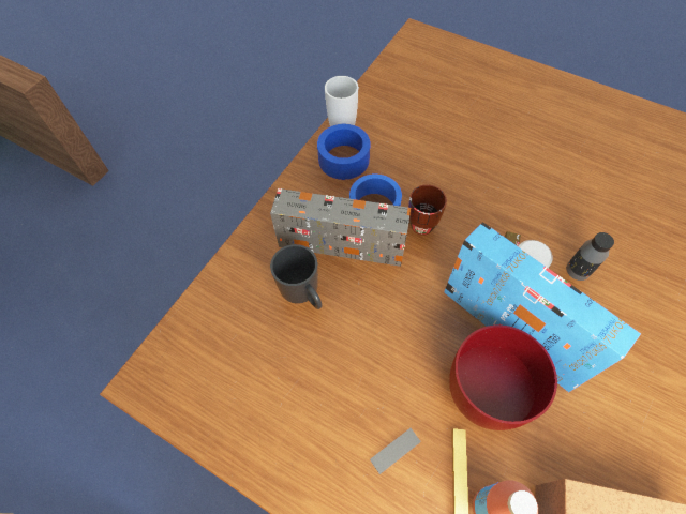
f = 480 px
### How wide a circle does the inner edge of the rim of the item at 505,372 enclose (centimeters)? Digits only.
13.7

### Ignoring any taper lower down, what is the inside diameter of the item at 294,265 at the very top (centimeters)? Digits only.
7.0

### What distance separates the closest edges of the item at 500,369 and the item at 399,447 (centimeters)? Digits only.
7.6

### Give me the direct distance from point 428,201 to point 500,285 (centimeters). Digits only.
24.9

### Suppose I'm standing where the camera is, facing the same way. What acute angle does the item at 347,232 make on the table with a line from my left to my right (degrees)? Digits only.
11

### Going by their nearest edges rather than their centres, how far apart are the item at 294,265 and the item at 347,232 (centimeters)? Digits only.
3.3

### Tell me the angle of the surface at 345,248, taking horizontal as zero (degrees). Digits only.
90

